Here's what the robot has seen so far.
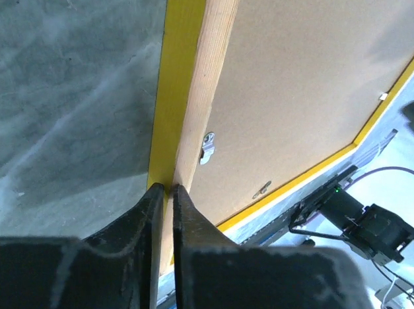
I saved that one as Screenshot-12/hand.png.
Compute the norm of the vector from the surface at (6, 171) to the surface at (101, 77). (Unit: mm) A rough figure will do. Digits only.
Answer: 49
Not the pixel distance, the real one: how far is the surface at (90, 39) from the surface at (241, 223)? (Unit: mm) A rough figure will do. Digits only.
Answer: 243
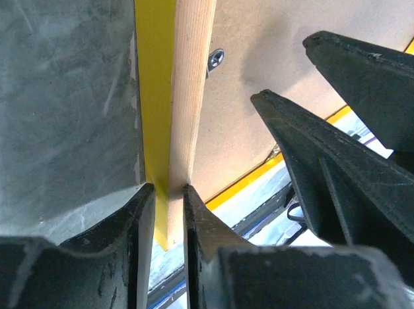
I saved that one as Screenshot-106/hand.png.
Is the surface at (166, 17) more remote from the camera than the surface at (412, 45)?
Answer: No.
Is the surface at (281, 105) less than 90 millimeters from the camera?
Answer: No.
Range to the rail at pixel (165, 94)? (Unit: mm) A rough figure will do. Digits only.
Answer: 98
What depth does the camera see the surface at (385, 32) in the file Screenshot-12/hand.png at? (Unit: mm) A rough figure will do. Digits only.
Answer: 244
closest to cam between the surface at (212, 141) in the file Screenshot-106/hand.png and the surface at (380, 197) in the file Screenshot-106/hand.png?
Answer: surface at (380, 197) in the file Screenshot-106/hand.png
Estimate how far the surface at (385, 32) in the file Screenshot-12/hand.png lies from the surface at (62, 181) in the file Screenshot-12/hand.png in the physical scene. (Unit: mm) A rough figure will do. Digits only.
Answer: 267
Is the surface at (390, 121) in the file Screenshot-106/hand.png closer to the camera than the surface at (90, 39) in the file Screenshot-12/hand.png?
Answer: No.
